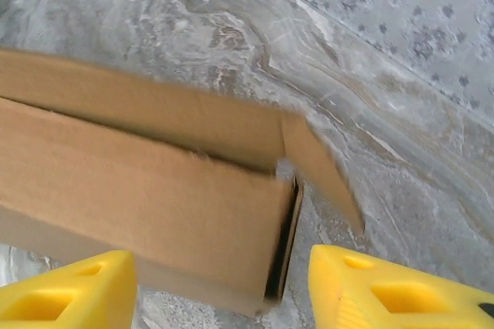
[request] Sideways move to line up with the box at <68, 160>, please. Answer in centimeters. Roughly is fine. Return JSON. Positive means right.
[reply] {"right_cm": -7}
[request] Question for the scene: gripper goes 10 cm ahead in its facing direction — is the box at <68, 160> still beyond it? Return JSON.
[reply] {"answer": false}
